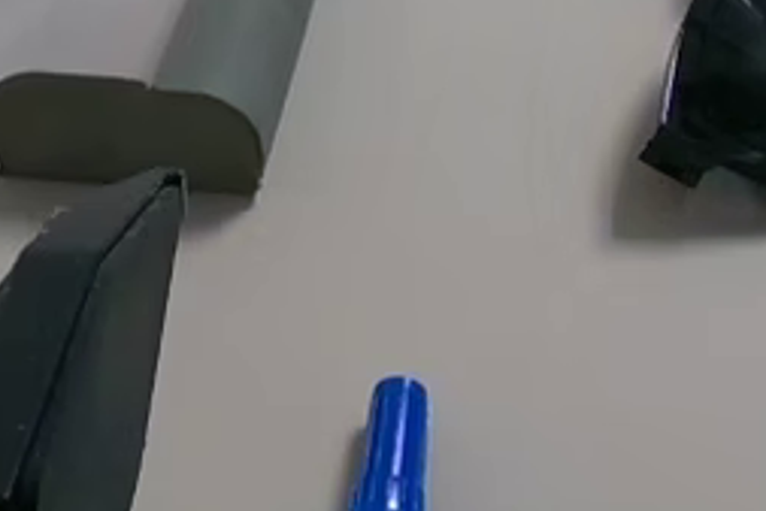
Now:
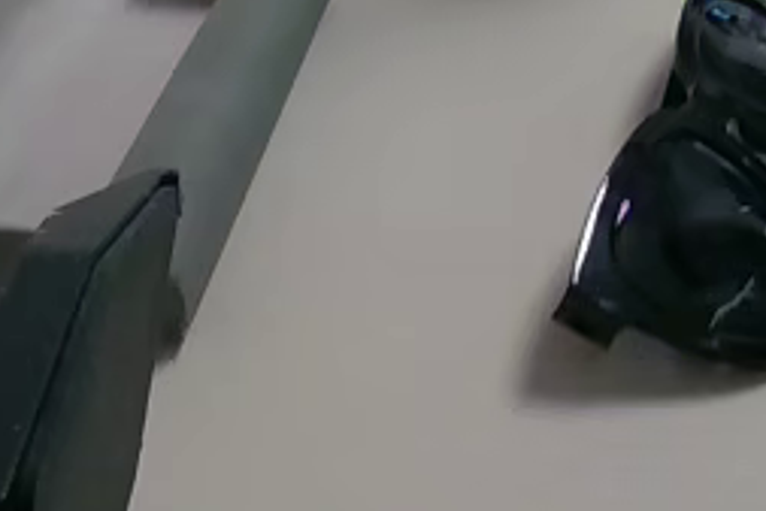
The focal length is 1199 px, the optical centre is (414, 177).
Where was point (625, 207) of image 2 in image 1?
[702, 50]
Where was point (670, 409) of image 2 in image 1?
[757, 245]
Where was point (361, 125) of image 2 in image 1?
out of view
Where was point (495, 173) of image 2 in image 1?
[551, 22]
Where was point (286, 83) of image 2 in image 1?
out of view
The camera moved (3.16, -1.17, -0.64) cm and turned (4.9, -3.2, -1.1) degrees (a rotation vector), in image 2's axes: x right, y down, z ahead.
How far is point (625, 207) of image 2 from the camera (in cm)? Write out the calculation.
Match in image 1: (702, 50)
Lens distortion: small
With the camera's turn undone = (702, 50) rotated by (-4.9, 3.2, 1.1) degrees = (774, 158)
Disparity in x = 774 - 625 = 149 px
Pixels from centre = 774 - 414 = 360 px
Depth = (focal length · move right - pixels from centre · move ahead) / disparity = (1199 · 3.16 - 360 · (-0.64)) / 149 = (3788.84 - (-230.4)) / 149 = 4019.24 / 149 = 27.0 cm
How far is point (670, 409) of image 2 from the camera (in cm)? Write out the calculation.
Match in image 1: (757, 245)
Lens distortion: small
With the camera's turn undone = (757, 245) rotated by (-4.9, 3.2, 1.1) degrees = (832, 358)
Disparity in x = 832 - 670 = 162 px
Pixels from centre = 832 - 414 = 418 px
Depth = (focal length · move right - pixels from centre · move ahead) / disparity = (1199 · 3.16 - 418 · (-0.64)) / 162 = (3788.84 - (-267.52)) / 162 = 4056.36 / 162 = 25.0 cm
